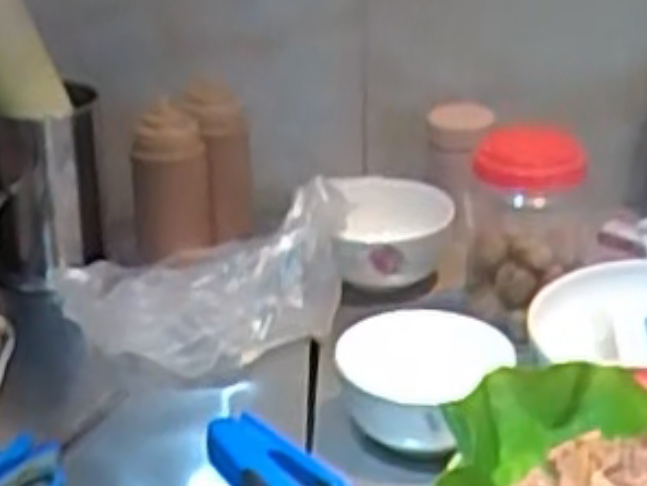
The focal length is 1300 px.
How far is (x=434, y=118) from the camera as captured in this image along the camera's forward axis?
1.25 meters

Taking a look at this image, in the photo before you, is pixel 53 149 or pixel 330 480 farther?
pixel 53 149

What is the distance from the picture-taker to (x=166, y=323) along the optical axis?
3.198 ft

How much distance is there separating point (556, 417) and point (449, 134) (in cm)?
44.5

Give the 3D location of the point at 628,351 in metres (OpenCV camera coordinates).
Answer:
(0.236, 0.084, 1.035)

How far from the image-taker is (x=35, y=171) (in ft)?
3.76

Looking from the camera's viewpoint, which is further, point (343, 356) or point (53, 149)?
point (53, 149)

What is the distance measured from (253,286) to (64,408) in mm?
189

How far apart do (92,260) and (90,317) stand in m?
0.14

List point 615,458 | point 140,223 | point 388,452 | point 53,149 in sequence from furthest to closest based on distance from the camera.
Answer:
1. point 140,223
2. point 53,149
3. point 388,452
4. point 615,458

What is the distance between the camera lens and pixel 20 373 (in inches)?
43.20

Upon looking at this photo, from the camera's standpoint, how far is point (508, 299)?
42.68 inches

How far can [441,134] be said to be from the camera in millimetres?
1235

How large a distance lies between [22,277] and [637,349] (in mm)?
531

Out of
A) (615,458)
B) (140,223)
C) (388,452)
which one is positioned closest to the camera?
(615,458)

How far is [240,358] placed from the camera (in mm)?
1009

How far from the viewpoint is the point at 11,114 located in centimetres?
116.2

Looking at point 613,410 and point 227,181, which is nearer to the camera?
point 613,410

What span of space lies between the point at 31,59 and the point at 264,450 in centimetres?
43.5

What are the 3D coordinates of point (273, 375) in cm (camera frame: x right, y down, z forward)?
(-3.9, 10.3, 101.9)

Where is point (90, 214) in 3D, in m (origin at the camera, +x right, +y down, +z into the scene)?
(-0.204, -0.025, 1.134)

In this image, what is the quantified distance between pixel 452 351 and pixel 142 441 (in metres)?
0.24

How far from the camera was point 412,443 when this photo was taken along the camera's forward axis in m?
0.93
